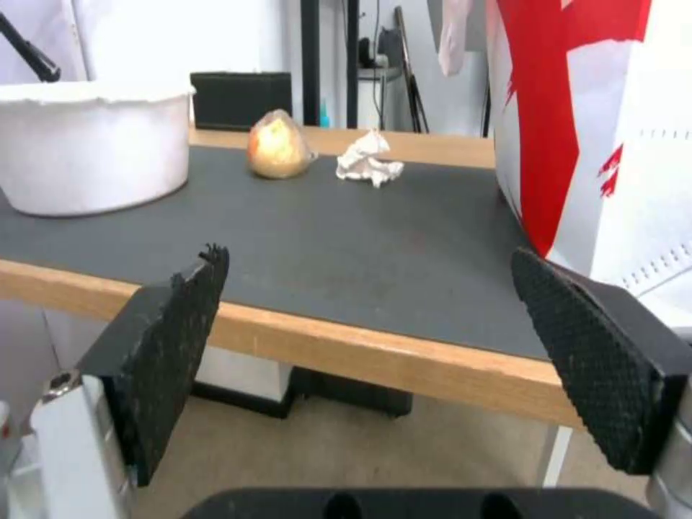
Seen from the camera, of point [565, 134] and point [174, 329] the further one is point [565, 134].
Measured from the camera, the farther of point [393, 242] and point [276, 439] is point [276, 439].
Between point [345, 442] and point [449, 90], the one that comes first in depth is point [345, 442].
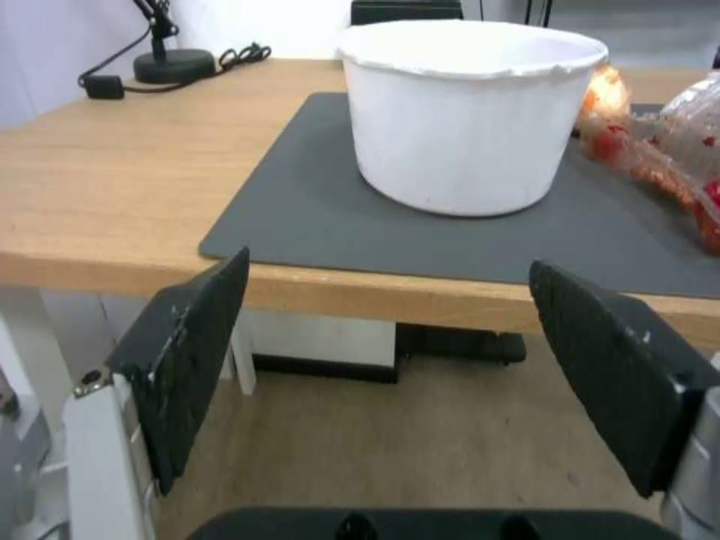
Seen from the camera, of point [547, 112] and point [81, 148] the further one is point [81, 148].
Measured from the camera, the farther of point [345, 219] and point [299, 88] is point [299, 88].
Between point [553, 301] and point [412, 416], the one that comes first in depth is point [553, 301].
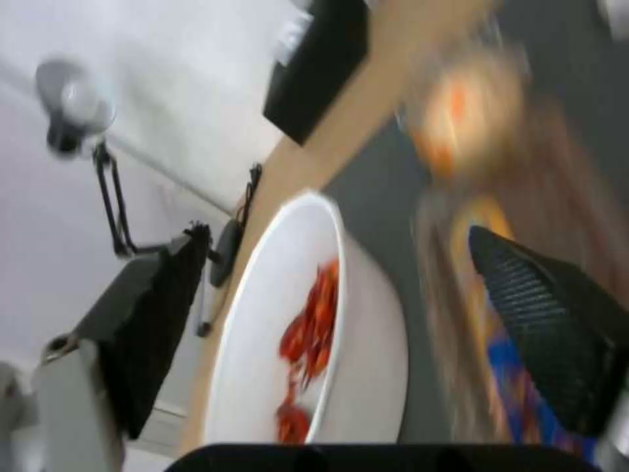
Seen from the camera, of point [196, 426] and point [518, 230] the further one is point [196, 426].
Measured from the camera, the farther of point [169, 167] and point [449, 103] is point [169, 167].
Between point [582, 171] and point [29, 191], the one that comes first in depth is point [582, 171].
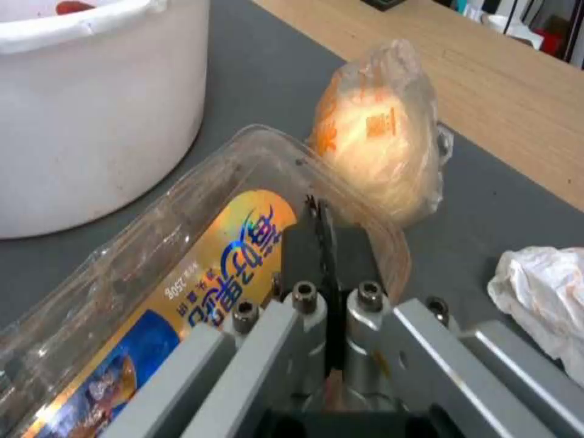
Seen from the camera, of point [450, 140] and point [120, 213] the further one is point [450, 140].
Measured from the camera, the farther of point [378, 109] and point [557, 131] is point [557, 131].
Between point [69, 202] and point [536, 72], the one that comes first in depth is point [69, 202].
